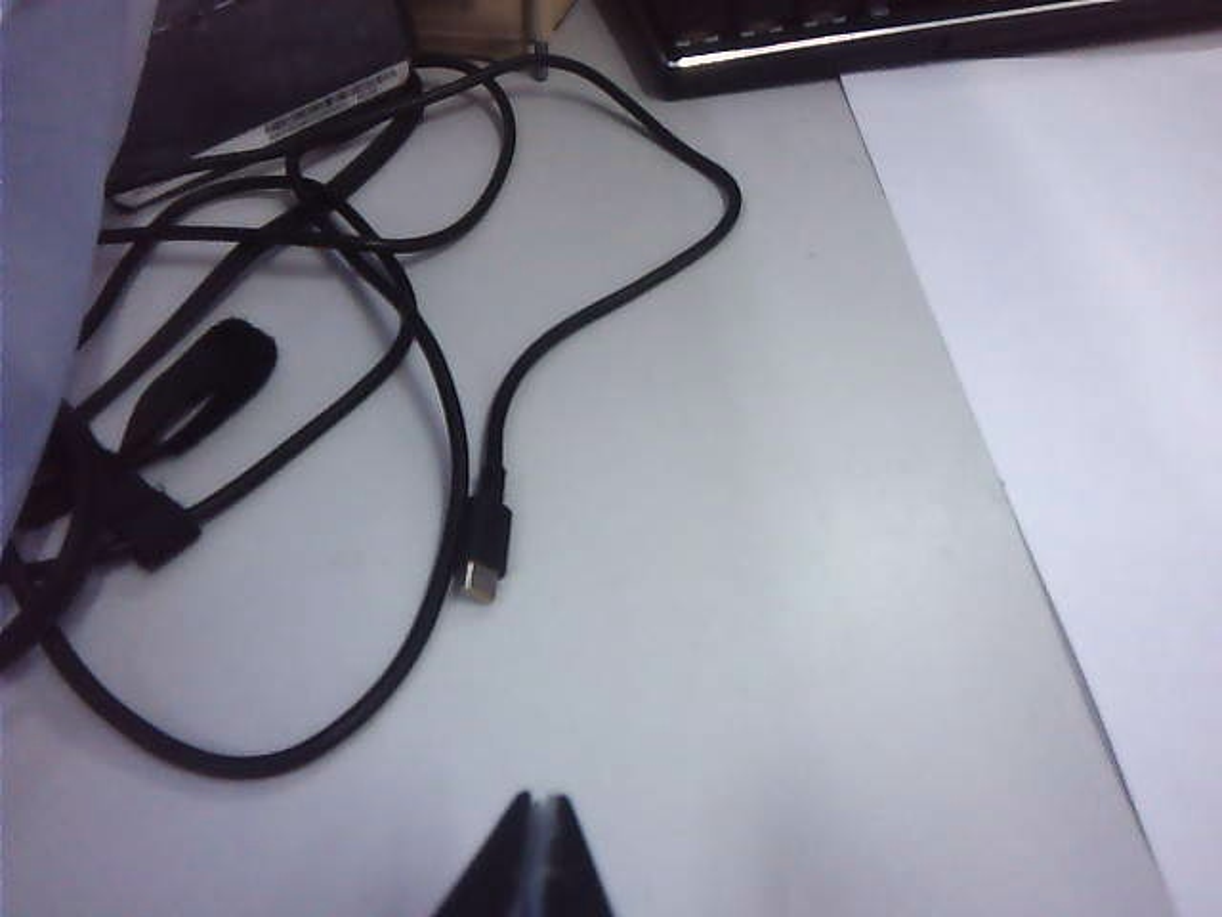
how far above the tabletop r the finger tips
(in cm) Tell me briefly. The tips are 6.4 centimetres up.
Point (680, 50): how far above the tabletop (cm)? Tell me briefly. It's 1.7 centimetres up.
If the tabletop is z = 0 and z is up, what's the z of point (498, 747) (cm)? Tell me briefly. Its height is 0.0 centimetres.
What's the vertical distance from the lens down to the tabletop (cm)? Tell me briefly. The camera is at 16.2 centimetres.
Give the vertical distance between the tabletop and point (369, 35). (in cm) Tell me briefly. It's 2.7 centimetres up.
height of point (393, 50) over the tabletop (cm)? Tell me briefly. Its height is 2.1 centimetres.
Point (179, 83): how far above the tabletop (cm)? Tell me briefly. It's 2.9 centimetres up.
